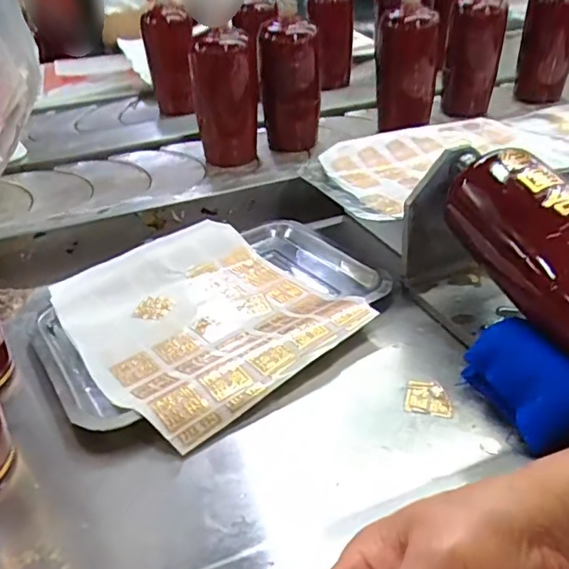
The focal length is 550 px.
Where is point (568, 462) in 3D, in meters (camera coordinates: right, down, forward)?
(0.132, 0.083, 0.256)

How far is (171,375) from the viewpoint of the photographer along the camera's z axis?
1.456 feet

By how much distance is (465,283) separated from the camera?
1.693ft

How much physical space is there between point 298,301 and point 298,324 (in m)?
0.06

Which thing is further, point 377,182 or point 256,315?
point 377,182

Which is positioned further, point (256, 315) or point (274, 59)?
point (274, 59)

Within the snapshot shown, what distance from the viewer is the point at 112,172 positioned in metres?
0.79

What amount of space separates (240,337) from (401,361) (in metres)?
0.14

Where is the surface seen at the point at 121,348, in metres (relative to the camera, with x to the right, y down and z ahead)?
(-0.147, 0.058, 0.495)

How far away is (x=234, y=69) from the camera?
738mm

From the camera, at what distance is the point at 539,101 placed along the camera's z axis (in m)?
0.95

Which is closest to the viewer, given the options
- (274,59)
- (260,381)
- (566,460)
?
(566,460)

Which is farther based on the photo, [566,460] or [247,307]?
[247,307]

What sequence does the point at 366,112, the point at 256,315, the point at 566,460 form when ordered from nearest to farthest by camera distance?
the point at 566,460 < the point at 256,315 < the point at 366,112

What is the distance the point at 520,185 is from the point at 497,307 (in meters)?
0.12

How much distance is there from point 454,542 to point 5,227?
1.890 feet

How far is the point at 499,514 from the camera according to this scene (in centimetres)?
23.4

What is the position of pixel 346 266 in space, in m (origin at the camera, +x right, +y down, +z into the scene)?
(0.064, -0.018, 0.566)

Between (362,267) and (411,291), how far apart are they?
2.21 inches

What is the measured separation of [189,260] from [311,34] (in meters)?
0.39

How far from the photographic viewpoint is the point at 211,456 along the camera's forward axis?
37.4 centimetres

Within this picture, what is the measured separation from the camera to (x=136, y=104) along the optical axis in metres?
1.06

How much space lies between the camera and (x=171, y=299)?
553mm
